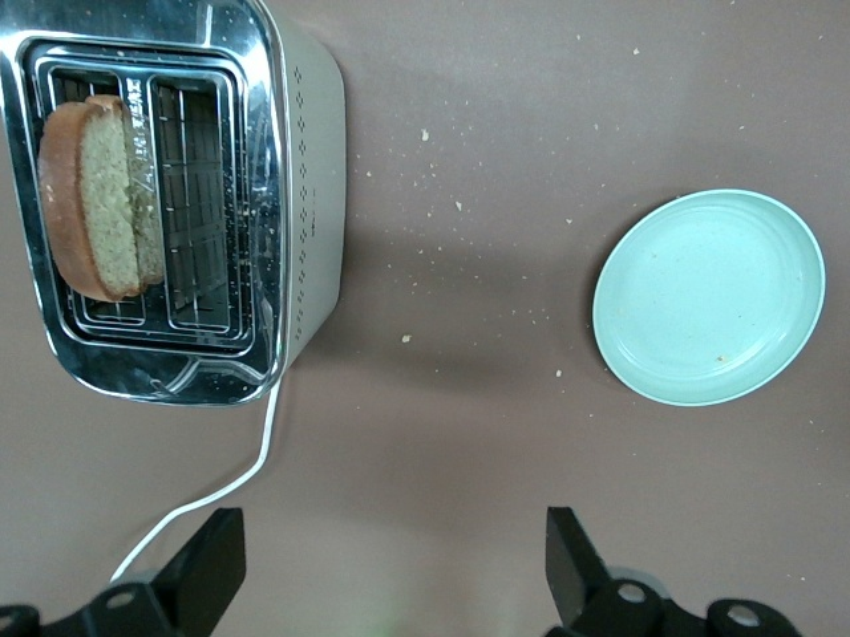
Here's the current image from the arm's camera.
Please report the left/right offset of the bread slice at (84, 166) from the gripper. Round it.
It comes to 0.15 m to the left.
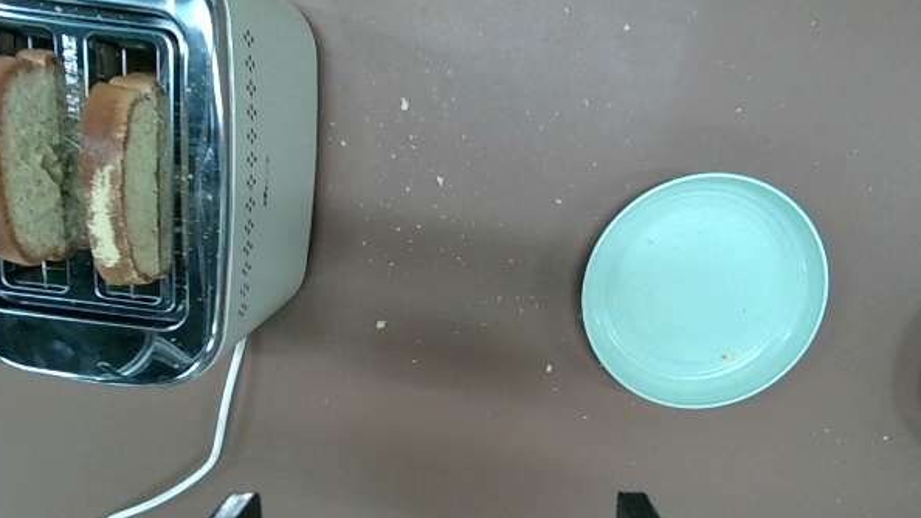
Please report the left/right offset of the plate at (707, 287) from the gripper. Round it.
It comes to 0.20 m to the right.
